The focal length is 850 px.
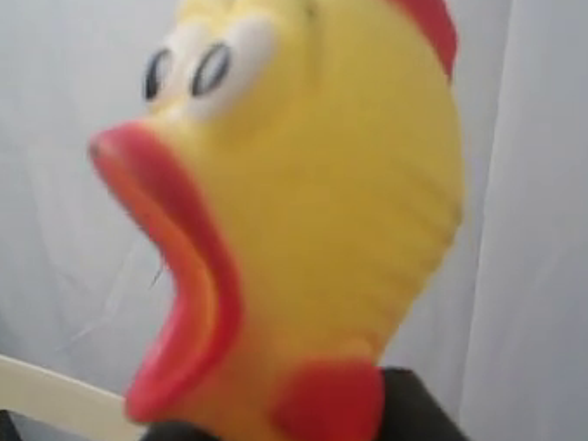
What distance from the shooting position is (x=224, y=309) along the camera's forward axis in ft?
0.29

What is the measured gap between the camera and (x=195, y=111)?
86 mm

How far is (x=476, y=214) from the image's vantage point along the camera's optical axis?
17.46 inches

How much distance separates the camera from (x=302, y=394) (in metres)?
0.09

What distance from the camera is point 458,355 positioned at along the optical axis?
47.7 centimetres

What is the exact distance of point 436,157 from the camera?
3.76 inches

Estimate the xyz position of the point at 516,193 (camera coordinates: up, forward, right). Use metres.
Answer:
(0.014, 0.428, 0.111)

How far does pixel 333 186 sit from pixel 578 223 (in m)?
0.35

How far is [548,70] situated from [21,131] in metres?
0.37

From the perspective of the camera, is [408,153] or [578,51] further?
[578,51]

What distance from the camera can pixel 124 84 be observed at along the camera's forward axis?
0.53 meters

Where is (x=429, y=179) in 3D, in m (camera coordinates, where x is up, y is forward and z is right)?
(0.005, 0.095, 0.015)

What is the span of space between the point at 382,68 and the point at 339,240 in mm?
19

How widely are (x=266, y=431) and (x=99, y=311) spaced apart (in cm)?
54.5

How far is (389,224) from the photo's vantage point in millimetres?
93

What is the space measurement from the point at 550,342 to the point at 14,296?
0.42 meters

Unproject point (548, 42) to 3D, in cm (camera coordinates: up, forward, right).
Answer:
(8.3, 39.6, 11.8)

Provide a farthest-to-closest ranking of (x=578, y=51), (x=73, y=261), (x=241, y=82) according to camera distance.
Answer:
(x=73, y=261), (x=578, y=51), (x=241, y=82)

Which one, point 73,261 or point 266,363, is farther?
point 73,261

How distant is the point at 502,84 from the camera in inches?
16.27

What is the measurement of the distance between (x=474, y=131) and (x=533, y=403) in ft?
0.50

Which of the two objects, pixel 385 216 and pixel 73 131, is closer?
pixel 385 216

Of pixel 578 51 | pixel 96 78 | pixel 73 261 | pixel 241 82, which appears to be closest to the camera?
pixel 241 82
